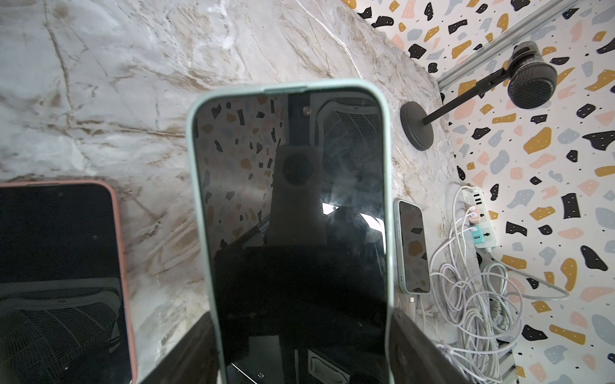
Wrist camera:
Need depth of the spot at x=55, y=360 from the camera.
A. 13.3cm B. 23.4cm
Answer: A. 13.3cm
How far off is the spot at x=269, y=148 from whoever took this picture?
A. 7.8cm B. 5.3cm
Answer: A. 7.8cm
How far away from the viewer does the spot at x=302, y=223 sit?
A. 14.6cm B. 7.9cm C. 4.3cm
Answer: B. 7.9cm
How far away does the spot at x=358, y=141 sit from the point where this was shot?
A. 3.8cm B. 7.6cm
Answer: B. 7.6cm
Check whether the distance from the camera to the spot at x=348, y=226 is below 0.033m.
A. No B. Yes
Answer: A. No
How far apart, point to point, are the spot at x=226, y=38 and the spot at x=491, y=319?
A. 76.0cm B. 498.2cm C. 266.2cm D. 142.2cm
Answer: A. 76.0cm
